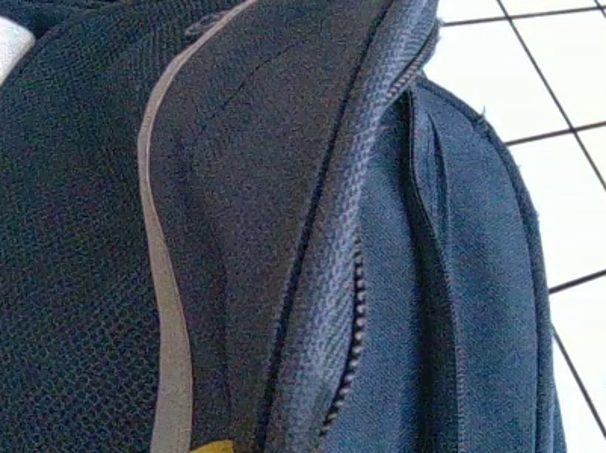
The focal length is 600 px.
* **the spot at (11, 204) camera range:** 16cm
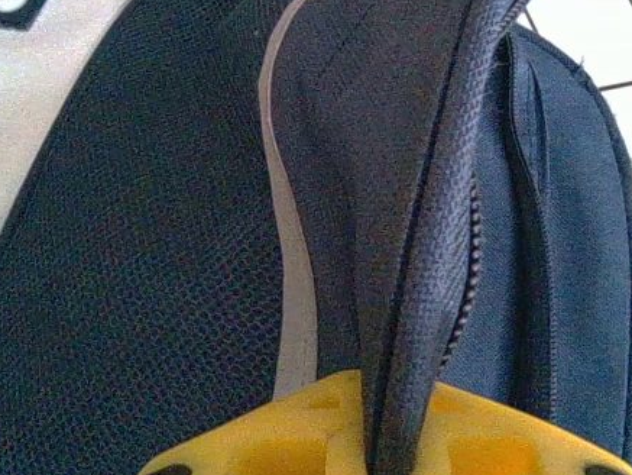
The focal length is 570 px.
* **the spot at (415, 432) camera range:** 7cm
